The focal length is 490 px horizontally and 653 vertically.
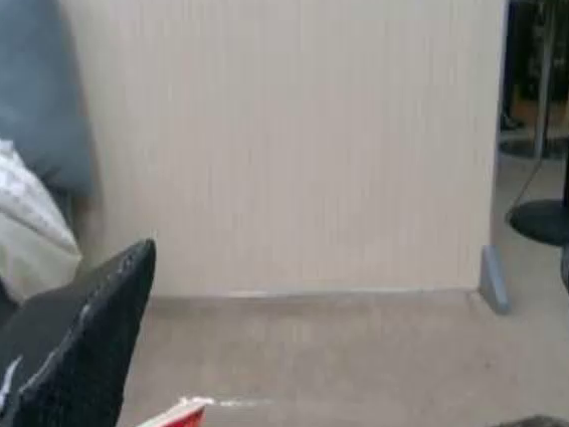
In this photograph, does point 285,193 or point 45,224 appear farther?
point 285,193

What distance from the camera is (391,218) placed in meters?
1.38

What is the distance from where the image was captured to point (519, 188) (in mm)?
2253

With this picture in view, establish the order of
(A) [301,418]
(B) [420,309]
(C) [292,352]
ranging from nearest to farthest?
(A) [301,418] < (C) [292,352] < (B) [420,309]

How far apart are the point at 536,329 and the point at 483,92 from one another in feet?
1.59

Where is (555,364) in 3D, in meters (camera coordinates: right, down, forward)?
(0.625, 0.260, 1.100)

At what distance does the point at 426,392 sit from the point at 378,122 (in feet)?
1.82

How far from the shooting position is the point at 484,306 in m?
1.34

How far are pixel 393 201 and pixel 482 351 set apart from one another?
38.5 cm

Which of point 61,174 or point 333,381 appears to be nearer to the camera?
point 333,381

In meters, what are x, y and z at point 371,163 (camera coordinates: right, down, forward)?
(0.237, -0.101, 1.348)

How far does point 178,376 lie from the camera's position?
109.3 centimetres

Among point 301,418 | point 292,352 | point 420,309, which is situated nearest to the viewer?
point 301,418

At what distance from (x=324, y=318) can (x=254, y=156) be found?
376mm

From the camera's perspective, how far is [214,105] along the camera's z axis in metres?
1.32

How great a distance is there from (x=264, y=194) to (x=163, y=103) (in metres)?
0.32

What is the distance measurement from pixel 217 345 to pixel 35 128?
0.57 m

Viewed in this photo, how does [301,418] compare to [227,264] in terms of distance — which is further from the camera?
[227,264]

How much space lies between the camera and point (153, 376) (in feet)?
3.59

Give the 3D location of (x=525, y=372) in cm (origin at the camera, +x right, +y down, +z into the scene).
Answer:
(54.4, 26.9, 108.0)

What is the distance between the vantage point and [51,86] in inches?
47.55

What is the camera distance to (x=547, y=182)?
7.541 ft

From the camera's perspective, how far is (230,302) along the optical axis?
4.542ft
